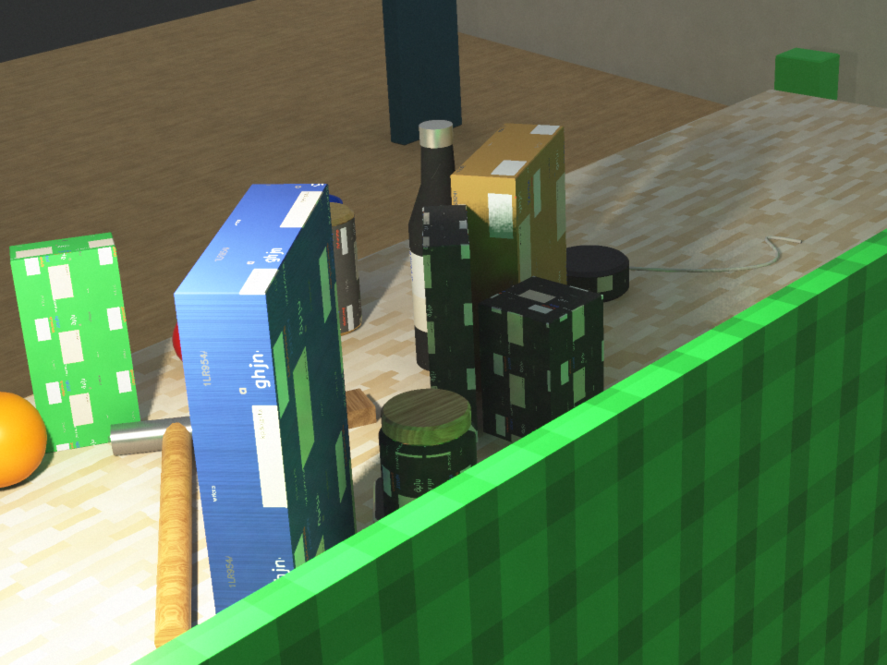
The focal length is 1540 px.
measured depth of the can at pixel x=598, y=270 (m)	1.56
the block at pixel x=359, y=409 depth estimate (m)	1.34
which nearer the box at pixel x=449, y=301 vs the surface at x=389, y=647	surface at x=389, y=647
